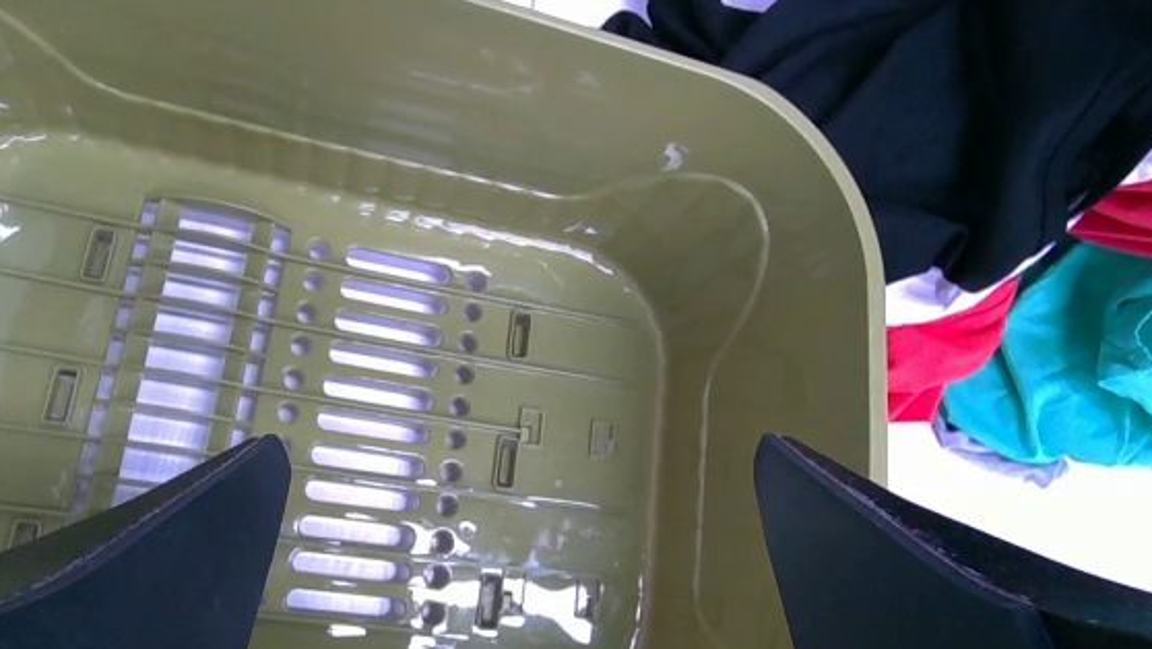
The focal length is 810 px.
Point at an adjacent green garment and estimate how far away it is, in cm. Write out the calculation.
Location: (1084, 377)
Endpoints: (1064, 259), (1064, 455)
Size in the image = 455 - 259 = 196 px
Real size: about 11.6 cm
Distance from the camera = focal length * real size / size in the image = 810 * 11.6 / 196 = 47.9 cm
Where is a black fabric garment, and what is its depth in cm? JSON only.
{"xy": [973, 36], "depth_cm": 42.0}
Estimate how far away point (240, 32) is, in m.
0.288
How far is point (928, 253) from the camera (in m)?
0.407
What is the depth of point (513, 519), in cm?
38.5
